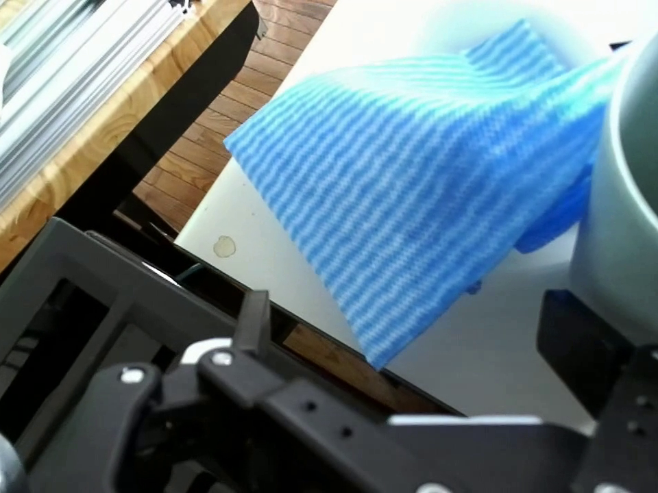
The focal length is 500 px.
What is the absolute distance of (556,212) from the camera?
0.163 metres

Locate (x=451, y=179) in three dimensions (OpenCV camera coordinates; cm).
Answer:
(4.1, -2.2, 17.0)

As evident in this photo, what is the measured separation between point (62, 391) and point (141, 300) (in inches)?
2.16

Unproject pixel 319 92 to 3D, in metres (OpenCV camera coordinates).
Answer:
(-0.004, -0.066, 0.215)

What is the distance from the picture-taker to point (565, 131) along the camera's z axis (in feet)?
0.502

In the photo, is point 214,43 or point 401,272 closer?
point 401,272

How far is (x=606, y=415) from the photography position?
90 mm

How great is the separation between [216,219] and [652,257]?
0.216 meters

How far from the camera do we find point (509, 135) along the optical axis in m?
0.160

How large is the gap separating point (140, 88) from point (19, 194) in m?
0.135

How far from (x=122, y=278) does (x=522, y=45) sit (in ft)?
0.692

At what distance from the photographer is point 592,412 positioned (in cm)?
13.5

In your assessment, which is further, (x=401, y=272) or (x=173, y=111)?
(x=173, y=111)

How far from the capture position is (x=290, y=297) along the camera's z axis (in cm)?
25.2

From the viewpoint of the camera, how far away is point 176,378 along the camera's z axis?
0.114 metres

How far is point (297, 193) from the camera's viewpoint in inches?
8.48

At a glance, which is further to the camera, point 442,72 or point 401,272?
point 442,72
